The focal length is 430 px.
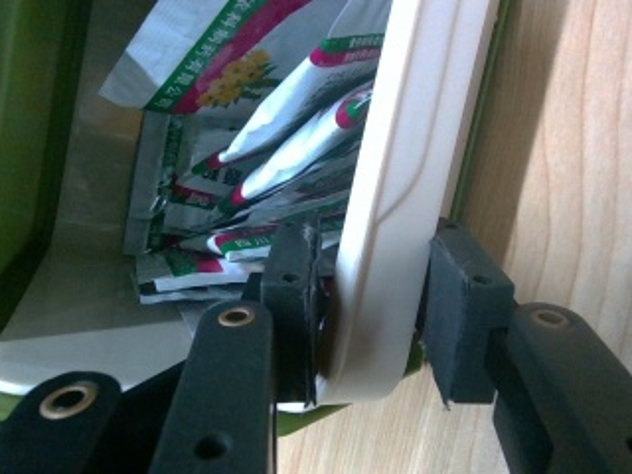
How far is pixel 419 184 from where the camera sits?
0.08 m

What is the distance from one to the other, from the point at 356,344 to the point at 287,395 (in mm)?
16

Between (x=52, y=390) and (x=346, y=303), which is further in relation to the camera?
(x=346, y=303)

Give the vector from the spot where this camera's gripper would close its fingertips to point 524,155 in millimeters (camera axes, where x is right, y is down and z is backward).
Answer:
(47, -31, -7)

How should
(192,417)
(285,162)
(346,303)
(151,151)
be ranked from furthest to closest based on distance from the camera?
(151,151) > (285,162) > (346,303) > (192,417)

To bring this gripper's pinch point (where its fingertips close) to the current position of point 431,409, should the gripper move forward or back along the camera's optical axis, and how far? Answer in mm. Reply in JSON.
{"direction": "forward", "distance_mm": 26}

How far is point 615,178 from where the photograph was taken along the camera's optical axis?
97 mm

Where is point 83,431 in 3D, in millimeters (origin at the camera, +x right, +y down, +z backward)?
(-27, 23, -51)

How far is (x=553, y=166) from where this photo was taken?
4.39 inches

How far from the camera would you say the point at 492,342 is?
0.07m

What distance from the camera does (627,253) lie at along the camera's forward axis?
0.09m

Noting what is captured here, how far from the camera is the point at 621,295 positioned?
9.3cm

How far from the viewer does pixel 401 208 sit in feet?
0.26

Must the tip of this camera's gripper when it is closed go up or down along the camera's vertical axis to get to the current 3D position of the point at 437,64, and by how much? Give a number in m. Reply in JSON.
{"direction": "up", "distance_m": 0.039}

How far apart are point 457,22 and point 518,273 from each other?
0.07 m

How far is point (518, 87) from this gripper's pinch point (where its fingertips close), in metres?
0.07

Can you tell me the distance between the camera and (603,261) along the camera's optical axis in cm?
9.7

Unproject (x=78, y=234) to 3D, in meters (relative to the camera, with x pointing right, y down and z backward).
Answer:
(-0.100, -0.001, -0.183)

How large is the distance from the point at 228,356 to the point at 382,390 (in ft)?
0.12

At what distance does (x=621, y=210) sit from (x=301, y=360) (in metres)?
0.08

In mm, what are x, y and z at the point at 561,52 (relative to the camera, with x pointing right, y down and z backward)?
(67, -50, -114)

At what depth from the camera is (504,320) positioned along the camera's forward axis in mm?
70

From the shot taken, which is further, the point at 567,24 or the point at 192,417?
the point at 567,24

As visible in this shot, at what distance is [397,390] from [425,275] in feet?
0.28

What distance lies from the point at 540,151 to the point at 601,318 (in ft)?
0.15

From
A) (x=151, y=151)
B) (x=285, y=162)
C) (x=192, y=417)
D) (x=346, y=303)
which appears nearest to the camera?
(x=192, y=417)

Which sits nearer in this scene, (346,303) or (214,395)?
(214,395)
